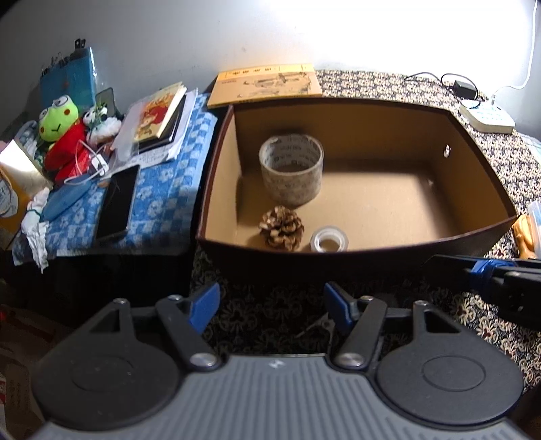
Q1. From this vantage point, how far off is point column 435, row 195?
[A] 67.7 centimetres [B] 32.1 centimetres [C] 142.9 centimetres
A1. [B] 32.1 centimetres

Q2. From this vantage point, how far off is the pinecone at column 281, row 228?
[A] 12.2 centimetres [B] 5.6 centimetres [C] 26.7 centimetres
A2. [C] 26.7 centimetres

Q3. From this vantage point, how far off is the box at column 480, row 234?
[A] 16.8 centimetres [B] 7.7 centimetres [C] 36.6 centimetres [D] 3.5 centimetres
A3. [A] 16.8 centimetres

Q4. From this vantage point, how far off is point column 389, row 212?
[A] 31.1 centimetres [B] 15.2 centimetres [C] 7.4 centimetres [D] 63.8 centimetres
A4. [A] 31.1 centimetres

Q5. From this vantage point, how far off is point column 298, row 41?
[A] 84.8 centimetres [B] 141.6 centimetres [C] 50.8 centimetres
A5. [C] 50.8 centimetres

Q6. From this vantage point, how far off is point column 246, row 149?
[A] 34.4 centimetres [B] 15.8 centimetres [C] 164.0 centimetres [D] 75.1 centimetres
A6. [A] 34.4 centimetres

